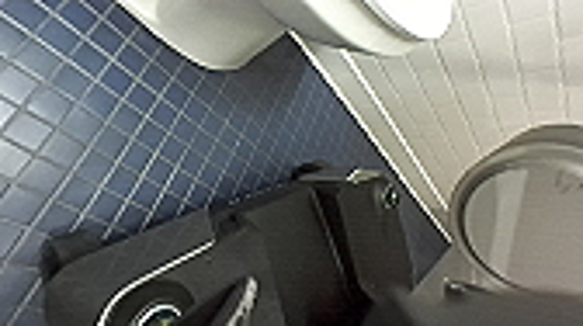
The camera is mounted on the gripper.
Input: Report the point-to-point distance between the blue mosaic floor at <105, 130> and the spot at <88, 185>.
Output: I get 0.106 m.
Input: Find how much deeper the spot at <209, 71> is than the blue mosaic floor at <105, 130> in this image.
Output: Looks like 0.138 m.
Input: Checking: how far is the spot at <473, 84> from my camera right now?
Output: I'd say 0.821 m.
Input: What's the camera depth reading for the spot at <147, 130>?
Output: About 0.626 m from the camera.
